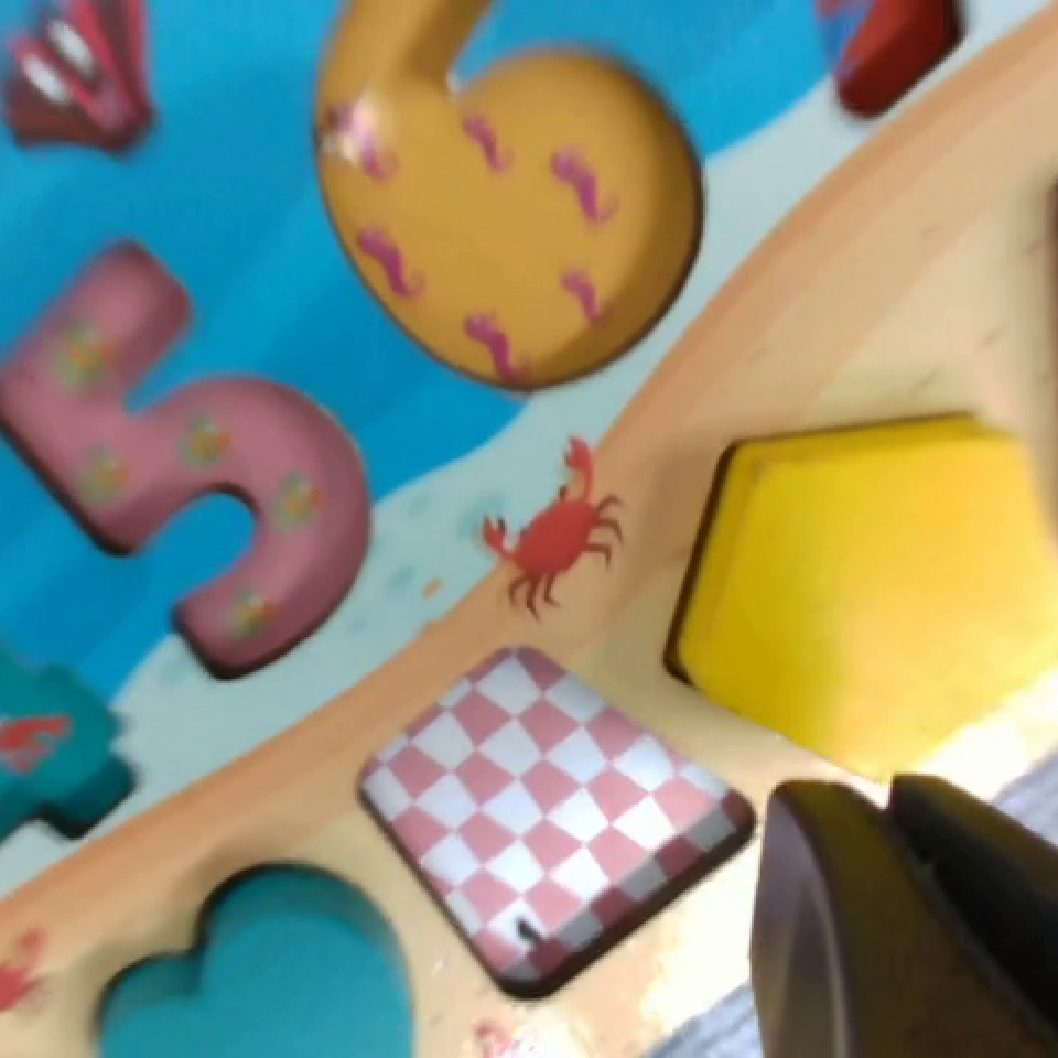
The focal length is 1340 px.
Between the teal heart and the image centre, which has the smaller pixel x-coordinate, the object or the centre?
the object
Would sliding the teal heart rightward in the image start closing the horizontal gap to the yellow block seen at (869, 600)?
yes
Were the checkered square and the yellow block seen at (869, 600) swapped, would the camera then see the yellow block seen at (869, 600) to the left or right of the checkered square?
left
